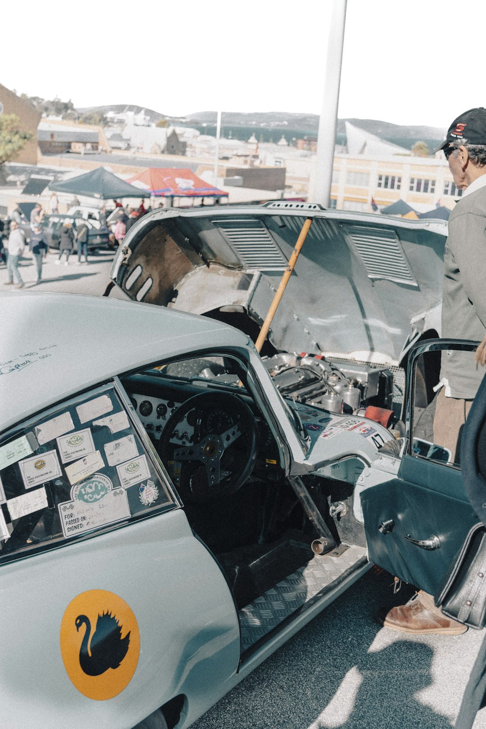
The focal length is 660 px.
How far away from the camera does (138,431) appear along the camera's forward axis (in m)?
2.20

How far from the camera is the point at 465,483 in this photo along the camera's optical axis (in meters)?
1.64

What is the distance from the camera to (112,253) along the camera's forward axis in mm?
24234

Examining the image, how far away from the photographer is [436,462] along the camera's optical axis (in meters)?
2.64

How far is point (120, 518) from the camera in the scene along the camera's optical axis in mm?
2072

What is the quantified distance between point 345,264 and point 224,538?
2.65 m

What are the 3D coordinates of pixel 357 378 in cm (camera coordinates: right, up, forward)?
(94, -12, 540)

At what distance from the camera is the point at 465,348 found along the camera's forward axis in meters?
2.60

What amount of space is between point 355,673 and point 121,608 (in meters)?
1.62

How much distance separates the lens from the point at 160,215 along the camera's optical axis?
5.25 m

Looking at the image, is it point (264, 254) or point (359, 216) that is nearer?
point (359, 216)

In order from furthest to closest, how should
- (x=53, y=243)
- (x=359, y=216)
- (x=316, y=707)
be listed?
1. (x=53, y=243)
2. (x=359, y=216)
3. (x=316, y=707)

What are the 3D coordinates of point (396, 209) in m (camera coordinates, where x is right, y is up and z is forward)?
(7.13, 7.22, 30.64)

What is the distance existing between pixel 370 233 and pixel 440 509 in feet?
8.72

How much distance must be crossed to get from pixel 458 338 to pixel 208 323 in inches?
39.4

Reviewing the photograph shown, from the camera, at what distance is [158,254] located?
562 centimetres

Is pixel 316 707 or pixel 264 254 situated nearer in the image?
pixel 316 707

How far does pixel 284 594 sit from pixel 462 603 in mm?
1308

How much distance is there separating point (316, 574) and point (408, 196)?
7838 cm

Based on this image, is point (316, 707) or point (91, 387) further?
point (316, 707)

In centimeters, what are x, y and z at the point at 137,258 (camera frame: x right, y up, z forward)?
(-87, 87, 541)

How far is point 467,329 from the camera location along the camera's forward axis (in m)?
3.13

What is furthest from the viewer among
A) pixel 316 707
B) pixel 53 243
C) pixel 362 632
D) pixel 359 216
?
pixel 53 243
